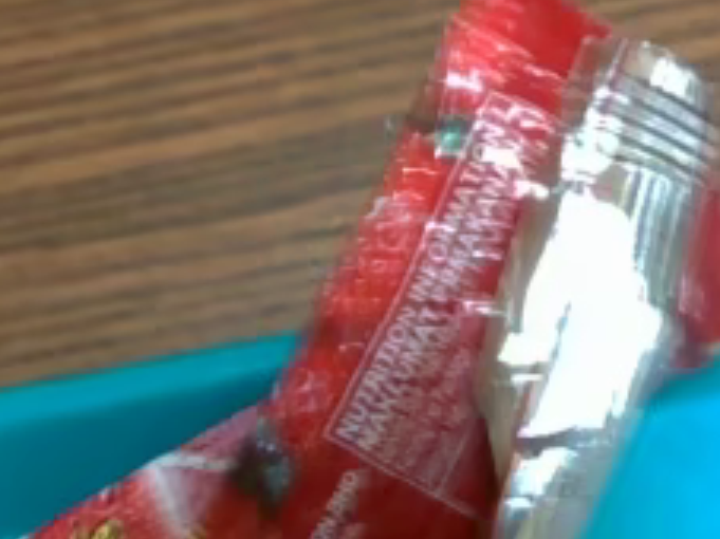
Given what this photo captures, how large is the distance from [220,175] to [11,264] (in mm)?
31

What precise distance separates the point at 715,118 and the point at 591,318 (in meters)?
0.07

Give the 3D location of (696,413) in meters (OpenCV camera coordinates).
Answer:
(0.044, 0.019, 0.130)

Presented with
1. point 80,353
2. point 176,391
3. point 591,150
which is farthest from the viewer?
point 80,353

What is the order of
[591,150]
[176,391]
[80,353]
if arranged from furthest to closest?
[80,353] → [176,391] → [591,150]

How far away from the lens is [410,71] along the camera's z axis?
155 millimetres

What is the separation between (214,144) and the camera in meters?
0.15

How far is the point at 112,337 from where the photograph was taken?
143mm

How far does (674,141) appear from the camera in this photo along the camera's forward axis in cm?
9.7

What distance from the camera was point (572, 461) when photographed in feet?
0.31

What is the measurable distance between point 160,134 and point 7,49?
0.090 feet

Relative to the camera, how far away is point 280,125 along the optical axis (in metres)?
0.15

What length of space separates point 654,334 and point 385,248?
1.16 inches

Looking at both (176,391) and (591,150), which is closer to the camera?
(591,150)

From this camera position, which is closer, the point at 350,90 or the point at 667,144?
the point at 667,144

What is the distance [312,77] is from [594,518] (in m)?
0.08

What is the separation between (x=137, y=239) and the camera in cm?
14.8

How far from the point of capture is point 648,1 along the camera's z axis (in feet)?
0.52

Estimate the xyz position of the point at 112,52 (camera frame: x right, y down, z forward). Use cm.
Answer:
(-3.6, -3.2, 15.9)

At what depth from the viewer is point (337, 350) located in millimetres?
109

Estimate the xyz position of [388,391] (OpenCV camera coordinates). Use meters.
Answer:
(0.003, 0.013, 0.106)
